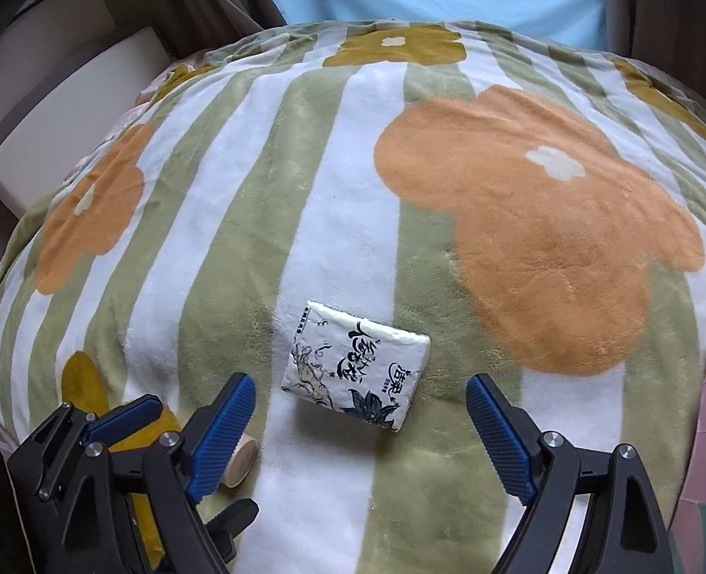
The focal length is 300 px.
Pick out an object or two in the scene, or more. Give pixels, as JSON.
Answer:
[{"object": "jar", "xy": [238, 459]}]

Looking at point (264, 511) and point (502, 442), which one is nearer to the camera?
point (502, 442)

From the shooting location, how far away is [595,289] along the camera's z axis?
12.5 centimetres

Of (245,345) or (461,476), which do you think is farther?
(245,345)

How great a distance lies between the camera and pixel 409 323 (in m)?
0.151

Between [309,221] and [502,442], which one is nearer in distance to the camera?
[502,442]

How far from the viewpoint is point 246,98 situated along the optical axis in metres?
0.303

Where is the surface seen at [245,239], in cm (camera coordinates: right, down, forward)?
(-7.5, -3.4, 19.7)

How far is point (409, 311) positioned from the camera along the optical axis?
153 millimetres

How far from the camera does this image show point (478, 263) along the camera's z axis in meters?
0.152

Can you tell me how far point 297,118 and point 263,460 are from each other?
296 millimetres

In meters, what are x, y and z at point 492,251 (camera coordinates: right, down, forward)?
(0.078, -0.020, 0.152)

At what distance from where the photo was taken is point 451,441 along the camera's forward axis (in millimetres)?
127

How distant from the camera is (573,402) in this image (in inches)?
4.41

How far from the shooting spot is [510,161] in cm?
17.8

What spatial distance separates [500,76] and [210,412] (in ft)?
1.444

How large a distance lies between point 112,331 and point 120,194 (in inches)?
7.63

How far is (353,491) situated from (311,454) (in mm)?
30
